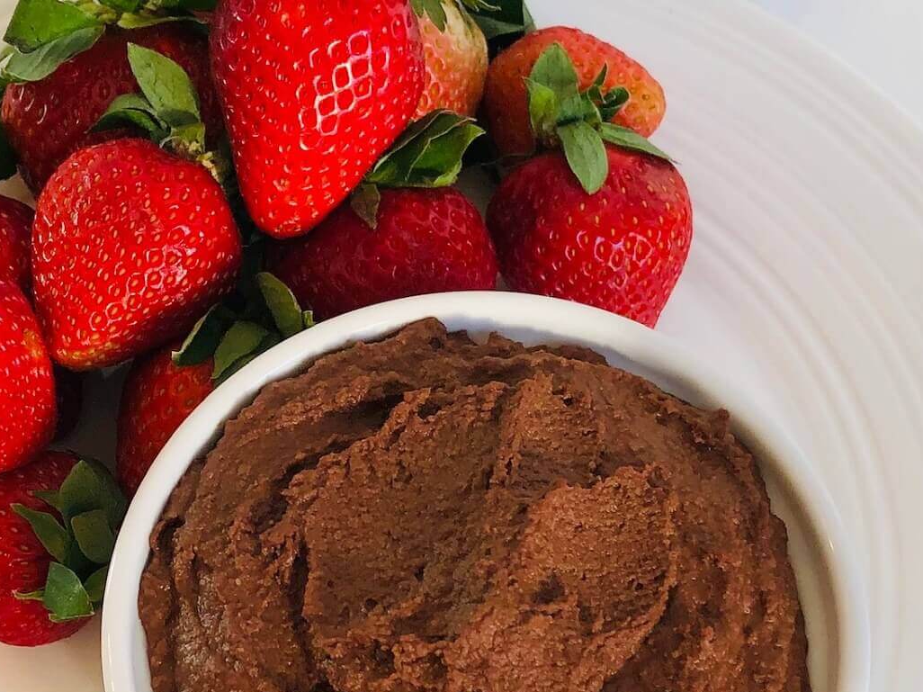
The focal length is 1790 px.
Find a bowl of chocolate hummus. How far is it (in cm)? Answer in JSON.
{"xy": [487, 649], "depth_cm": 23.6}
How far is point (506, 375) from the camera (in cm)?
25.8
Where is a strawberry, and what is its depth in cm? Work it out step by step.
Location: (132, 229)
Opposite edges: (93, 365), (177, 67)
Apparent span = √((177 − 93)² + (365 − 67)²) = 310 px
Real span ≈ 4.7 cm
Distance from the camera = focal length × real span / apparent span = 1790 × 4.7 / 310 = 27.1 cm
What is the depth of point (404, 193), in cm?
28.1
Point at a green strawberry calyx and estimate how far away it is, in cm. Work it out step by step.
Location: (76, 540)
Opposite edges: (62, 620), (90, 460)
Apparent span = √((90 − 62)² + (620 − 460)²) = 162 px
Real span ≈ 2.5 cm
Distance from the camera = focal length × real span / apparent span = 1790 × 2.5 / 162 = 27.6 cm
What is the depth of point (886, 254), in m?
0.310
